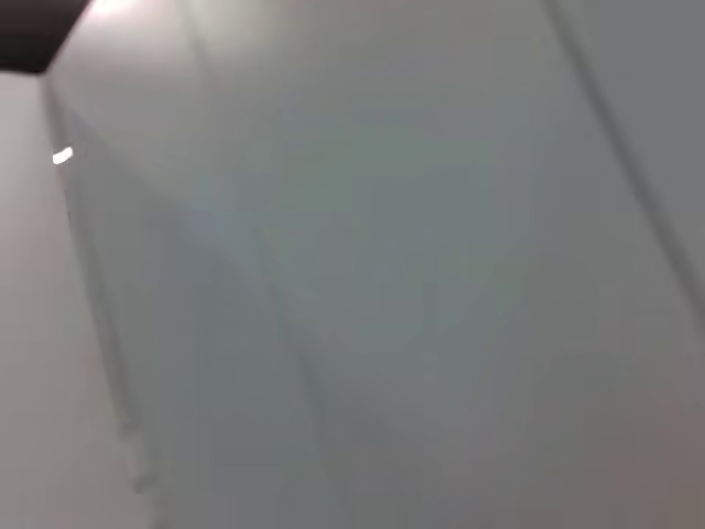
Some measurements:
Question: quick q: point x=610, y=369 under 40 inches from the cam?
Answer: Yes.

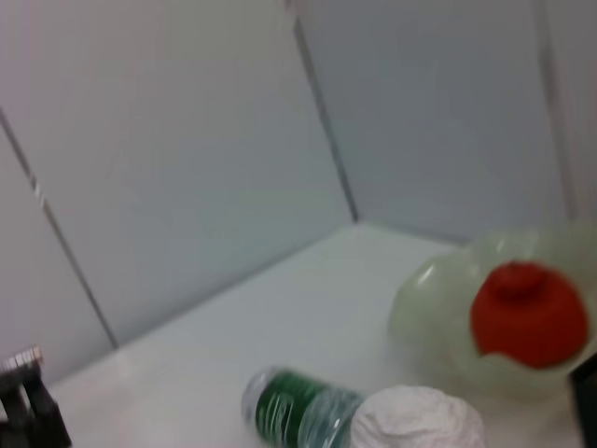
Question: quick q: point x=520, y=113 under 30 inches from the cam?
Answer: Yes.

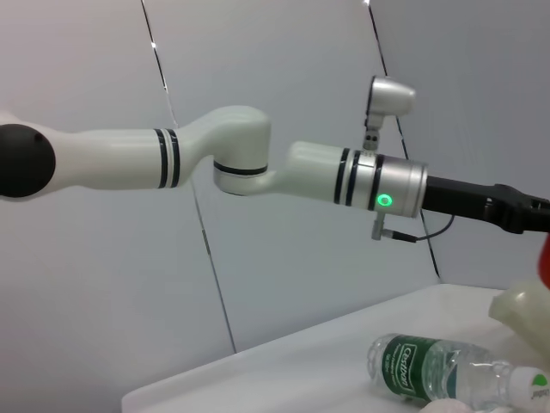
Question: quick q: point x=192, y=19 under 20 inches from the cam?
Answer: No.

